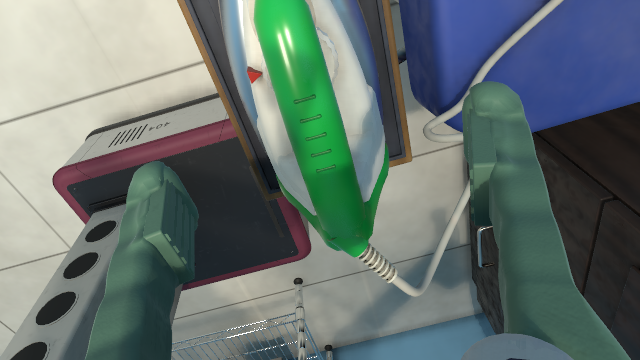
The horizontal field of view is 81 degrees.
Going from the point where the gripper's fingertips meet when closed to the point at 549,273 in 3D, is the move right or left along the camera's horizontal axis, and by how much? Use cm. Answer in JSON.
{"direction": "right", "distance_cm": 4.1}

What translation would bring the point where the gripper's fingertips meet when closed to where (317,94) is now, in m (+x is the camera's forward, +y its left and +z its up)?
(0.041, 0.000, 0.032)

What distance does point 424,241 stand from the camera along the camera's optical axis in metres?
1.21

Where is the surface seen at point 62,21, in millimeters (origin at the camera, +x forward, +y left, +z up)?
(764, 527, 324)

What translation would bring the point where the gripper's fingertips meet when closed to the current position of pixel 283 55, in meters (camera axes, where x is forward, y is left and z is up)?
(0.032, 0.016, 0.048)

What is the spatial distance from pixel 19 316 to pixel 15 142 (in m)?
0.69

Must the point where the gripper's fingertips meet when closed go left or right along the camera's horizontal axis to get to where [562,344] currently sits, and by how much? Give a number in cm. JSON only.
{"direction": "right", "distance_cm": 3.7}

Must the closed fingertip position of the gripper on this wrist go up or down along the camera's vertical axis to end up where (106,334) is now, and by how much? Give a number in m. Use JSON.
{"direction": "down", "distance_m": 0.042}

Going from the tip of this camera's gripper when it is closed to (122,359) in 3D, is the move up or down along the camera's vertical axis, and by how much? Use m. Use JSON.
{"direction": "down", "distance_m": 0.044}

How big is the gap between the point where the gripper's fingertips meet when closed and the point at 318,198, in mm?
80

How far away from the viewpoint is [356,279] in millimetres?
1287

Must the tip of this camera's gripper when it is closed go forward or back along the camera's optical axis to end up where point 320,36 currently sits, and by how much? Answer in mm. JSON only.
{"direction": "forward", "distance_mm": 82}

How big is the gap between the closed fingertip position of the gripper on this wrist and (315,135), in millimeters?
52

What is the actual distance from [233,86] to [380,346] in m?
1.40

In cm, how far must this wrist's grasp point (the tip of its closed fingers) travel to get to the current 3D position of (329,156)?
5.9

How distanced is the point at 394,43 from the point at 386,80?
1.15 inches

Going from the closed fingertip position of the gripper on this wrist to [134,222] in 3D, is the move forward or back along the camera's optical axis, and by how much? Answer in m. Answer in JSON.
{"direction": "back", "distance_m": 0.022}

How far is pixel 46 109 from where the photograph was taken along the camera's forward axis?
2.827ft

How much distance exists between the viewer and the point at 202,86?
0.86 m

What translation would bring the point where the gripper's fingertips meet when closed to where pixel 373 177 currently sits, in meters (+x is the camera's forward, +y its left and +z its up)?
(0.136, -0.040, -0.006)
